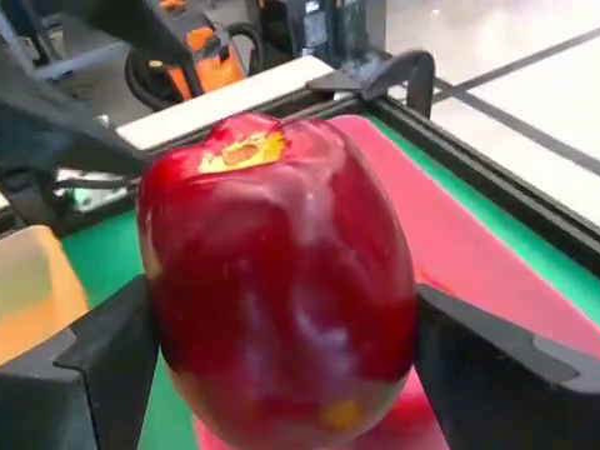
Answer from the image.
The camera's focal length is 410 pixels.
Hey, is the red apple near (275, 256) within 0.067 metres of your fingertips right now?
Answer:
yes
